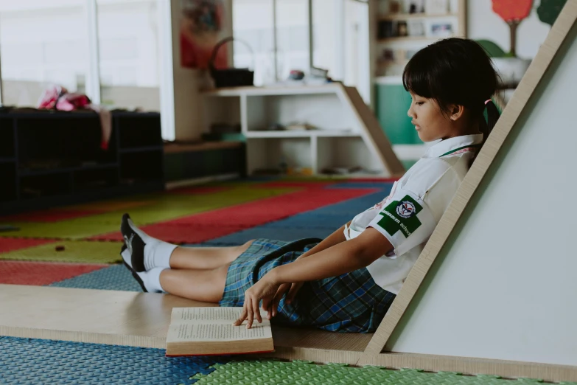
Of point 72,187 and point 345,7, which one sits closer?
point 72,187

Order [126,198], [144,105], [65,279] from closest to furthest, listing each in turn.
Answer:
[65,279], [126,198], [144,105]

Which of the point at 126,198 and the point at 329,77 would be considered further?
the point at 329,77

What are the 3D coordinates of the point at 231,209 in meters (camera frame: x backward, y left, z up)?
(-4.59, 0.36, -0.11)

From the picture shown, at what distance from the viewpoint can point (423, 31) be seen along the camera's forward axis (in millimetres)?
9219

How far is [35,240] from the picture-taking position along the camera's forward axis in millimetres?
3494

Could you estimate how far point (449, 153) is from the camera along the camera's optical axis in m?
1.54

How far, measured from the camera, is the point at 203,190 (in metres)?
6.10

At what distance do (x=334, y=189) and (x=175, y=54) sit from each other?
2.22 metres

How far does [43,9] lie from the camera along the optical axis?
224 inches

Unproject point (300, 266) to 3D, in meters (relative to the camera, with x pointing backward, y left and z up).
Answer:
(-1.52, -0.02, -0.16)

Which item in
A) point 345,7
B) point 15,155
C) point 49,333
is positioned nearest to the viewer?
point 49,333

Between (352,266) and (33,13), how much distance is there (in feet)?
15.6

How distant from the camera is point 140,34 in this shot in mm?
6520

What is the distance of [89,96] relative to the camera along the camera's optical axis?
612cm

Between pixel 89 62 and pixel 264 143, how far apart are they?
94.8 inches

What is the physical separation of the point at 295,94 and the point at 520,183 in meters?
6.20

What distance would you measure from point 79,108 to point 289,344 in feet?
13.6

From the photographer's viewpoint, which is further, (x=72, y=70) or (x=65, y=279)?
(x=72, y=70)

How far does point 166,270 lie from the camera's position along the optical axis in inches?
83.9

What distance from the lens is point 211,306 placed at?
1956mm

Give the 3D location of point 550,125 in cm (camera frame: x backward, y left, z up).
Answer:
(-136, -49, 13)

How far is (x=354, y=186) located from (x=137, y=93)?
86.3 inches
